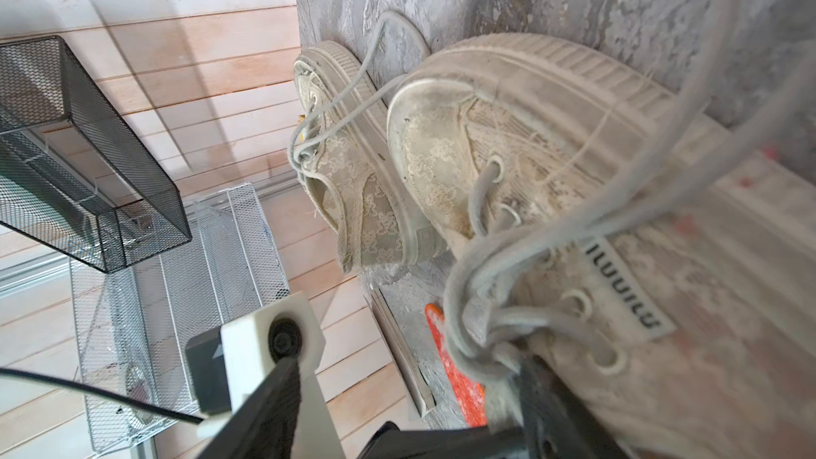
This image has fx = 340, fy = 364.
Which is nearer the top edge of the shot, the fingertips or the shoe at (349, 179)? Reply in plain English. The shoe at (349, 179) is closer to the top edge than the fingertips.
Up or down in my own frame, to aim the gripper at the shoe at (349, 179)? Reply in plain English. It's down in the gripper's frame.
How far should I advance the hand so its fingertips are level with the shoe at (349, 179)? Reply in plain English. 6.4 inches from the fingertips.
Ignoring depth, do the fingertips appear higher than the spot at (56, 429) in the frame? Yes.
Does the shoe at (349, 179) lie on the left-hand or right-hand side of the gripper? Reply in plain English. For the shoe at (349, 179), it's left.
